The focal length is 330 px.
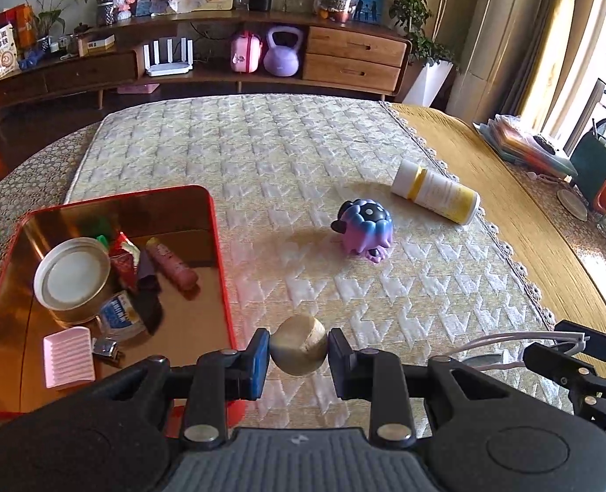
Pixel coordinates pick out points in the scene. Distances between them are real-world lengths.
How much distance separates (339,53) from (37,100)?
1674 millimetres

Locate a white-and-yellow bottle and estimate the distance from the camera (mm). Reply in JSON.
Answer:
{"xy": [436, 192], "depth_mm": 353}

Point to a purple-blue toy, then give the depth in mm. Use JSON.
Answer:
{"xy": [366, 229], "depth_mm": 283}

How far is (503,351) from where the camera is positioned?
0.258m

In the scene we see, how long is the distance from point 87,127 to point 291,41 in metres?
1.279

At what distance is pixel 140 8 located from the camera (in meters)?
1.268

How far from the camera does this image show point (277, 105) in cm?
52.1

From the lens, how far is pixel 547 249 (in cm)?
37.8

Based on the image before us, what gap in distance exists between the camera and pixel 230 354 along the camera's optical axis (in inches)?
4.11

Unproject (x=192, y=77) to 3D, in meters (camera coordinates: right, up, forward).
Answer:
(-0.548, 0.851, 1.437)

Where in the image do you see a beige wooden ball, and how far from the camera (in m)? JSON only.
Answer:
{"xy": [298, 345], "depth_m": 0.127}

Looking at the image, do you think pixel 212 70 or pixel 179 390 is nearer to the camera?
pixel 179 390

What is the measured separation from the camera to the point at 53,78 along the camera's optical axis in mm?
1197

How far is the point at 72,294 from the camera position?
0.211m

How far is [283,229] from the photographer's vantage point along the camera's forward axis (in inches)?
12.86

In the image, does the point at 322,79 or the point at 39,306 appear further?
the point at 322,79

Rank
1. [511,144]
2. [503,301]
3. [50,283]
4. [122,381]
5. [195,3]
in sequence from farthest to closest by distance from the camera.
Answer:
1. [195,3]
2. [511,144]
3. [503,301]
4. [50,283]
5. [122,381]

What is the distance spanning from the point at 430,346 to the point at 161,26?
179.0 centimetres

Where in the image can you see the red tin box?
(214, 246)

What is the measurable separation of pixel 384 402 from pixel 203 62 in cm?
188.6

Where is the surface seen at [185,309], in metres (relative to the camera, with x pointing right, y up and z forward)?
(-0.094, -0.051, 0.249)
